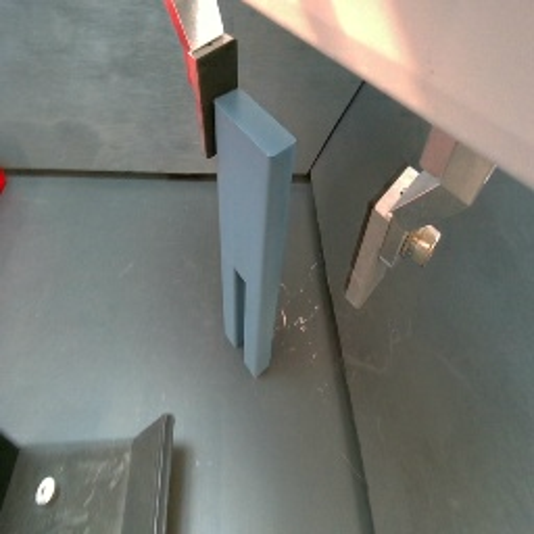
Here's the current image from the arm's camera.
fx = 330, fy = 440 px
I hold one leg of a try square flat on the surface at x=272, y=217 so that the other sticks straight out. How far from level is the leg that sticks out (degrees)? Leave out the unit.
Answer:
0
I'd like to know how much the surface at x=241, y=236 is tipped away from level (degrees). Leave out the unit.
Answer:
90
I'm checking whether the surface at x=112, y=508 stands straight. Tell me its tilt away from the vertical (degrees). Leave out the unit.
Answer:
89
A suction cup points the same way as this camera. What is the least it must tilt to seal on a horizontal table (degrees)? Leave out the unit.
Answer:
40
